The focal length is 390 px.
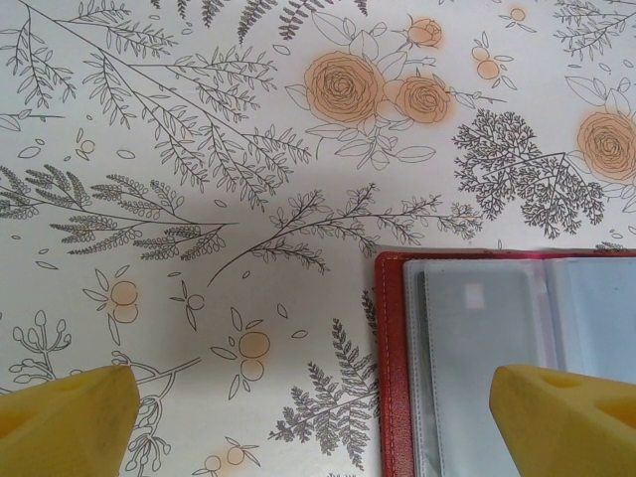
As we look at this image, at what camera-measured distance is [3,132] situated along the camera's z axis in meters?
0.17

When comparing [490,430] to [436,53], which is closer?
[490,430]

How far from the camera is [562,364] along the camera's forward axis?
17.7cm

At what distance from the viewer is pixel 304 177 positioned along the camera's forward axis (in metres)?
0.18

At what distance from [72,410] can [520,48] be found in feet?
0.82

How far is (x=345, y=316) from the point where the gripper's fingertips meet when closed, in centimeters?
7.7

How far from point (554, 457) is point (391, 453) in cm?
9.9

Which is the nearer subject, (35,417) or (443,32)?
(35,417)

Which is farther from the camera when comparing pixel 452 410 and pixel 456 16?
pixel 456 16

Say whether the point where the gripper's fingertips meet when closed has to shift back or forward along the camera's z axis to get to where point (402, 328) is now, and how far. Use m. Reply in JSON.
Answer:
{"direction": "forward", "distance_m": 0.071}

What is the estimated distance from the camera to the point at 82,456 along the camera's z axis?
75mm

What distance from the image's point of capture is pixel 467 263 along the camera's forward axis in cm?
17.6

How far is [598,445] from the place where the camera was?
6.4 centimetres

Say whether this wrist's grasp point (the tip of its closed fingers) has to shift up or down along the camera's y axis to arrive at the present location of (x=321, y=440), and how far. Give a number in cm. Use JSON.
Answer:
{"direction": "down", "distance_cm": 4.9}

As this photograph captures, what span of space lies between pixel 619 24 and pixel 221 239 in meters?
0.26

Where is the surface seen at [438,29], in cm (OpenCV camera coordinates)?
(6.3, -11.3, 20.6)

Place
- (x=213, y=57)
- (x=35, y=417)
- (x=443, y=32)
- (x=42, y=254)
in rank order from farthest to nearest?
(x=443, y=32) → (x=213, y=57) → (x=42, y=254) → (x=35, y=417)

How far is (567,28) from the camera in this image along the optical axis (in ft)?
0.71

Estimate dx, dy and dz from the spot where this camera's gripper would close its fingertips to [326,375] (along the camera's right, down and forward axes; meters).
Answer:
(0.000, 0.023, 0.070)

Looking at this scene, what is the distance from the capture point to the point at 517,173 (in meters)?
0.20

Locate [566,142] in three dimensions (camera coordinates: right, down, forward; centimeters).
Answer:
(13.0, -5.1, 20.3)

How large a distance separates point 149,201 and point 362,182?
9.6 centimetres

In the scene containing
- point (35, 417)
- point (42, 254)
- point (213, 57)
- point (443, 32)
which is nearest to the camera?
point (35, 417)

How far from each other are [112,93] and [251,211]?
8.4 cm

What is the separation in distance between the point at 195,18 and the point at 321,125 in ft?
0.27

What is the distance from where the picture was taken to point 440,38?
0.20 meters

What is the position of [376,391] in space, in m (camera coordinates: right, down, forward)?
(0.023, 0.065, 0.165)
